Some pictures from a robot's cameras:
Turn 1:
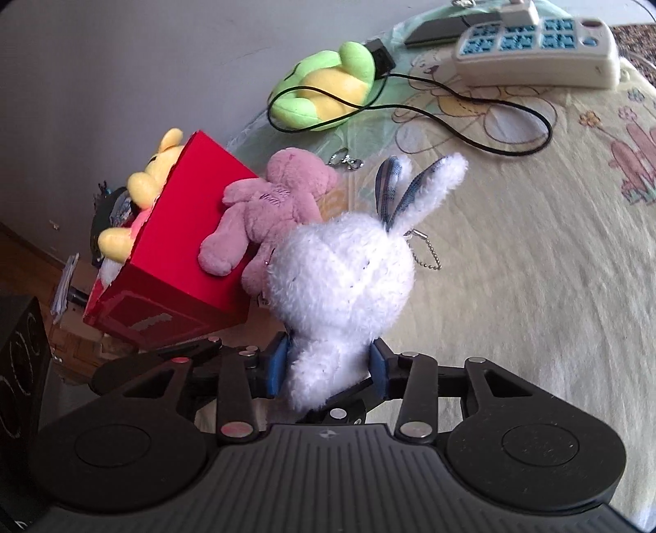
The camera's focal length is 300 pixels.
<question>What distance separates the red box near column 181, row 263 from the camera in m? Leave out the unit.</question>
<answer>0.251</answer>
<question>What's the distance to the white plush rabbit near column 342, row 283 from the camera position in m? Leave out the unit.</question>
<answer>0.113</answer>
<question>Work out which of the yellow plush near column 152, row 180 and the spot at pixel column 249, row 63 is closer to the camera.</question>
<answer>yellow plush near column 152, row 180</answer>
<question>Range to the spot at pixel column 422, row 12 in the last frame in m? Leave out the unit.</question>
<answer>0.386</answer>
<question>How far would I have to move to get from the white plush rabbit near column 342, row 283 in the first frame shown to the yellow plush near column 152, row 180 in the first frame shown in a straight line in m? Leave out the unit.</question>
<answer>0.248</answer>
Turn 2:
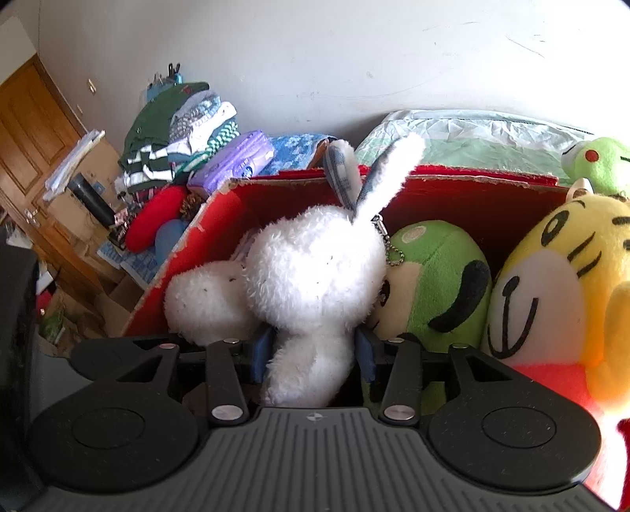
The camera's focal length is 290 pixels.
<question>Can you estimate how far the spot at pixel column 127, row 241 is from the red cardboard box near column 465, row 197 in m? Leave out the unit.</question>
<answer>0.557</answer>
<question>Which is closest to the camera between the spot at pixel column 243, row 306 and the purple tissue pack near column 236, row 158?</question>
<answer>spot at pixel column 243, row 306</answer>
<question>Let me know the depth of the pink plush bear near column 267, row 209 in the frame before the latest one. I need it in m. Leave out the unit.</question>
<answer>0.266</answer>
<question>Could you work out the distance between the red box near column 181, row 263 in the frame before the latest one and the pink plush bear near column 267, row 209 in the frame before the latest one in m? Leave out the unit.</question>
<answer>0.091</answer>
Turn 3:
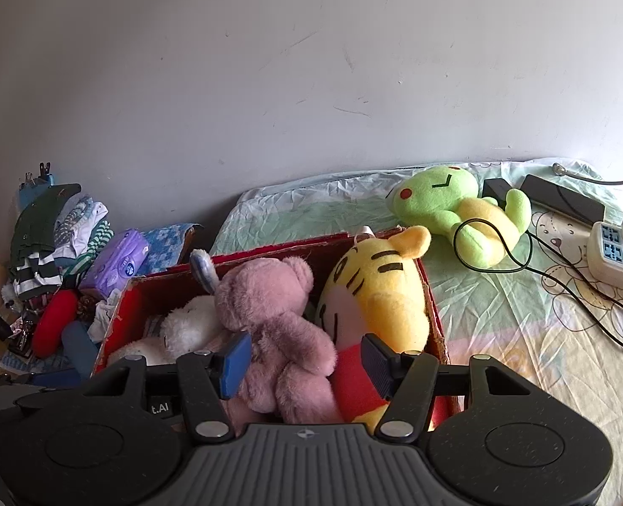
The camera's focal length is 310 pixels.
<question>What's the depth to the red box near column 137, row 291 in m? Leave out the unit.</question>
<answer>0.308</answer>
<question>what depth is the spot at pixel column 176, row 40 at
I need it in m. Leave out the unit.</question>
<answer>0.438</answer>
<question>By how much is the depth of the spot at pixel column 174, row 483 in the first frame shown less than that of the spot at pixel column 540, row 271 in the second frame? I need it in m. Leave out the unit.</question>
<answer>0.055</answer>
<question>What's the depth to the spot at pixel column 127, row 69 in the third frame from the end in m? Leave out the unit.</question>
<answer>0.518</answer>
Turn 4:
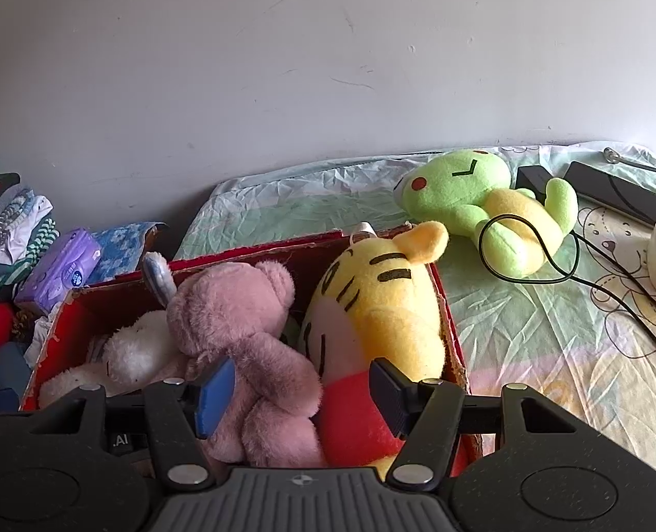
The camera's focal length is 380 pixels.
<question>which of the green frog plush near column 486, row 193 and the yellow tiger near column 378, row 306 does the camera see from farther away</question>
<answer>green frog plush</answer>
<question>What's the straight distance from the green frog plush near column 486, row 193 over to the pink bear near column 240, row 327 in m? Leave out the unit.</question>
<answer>0.291</answer>
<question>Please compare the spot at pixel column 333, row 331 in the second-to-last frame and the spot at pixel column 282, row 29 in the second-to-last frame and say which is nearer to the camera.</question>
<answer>spot at pixel column 333, row 331 in the second-to-last frame</answer>
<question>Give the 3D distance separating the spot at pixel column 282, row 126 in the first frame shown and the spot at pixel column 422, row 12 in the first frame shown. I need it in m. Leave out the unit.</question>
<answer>0.363</answer>
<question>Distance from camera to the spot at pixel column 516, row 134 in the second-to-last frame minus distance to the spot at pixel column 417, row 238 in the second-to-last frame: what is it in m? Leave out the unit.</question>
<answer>0.267</answer>
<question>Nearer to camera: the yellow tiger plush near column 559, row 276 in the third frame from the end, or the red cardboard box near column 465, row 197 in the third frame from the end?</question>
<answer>yellow tiger plush</answer>
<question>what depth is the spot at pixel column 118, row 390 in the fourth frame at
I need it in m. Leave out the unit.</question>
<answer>0.200</answer>
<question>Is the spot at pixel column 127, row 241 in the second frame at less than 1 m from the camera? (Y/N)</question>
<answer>Y</answer>
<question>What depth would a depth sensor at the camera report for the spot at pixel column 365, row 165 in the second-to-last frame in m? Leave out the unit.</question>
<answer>0.580</answer>
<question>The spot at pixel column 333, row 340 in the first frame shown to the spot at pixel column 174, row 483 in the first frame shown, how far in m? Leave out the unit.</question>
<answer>0.084</answer>
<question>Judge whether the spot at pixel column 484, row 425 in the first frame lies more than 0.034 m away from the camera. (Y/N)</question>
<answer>Y</answer>
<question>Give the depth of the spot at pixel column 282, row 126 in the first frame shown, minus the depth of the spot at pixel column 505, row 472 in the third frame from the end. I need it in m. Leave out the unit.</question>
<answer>0.301</answer>
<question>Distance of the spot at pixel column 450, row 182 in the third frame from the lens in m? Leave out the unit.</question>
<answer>0.380</answer>
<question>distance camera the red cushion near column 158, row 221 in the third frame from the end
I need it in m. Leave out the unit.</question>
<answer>0.485</answer>
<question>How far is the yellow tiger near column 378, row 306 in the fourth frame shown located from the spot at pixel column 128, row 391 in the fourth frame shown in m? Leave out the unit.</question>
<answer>0.153</answer>
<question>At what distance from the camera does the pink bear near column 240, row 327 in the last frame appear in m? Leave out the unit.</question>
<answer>0.181</answer>
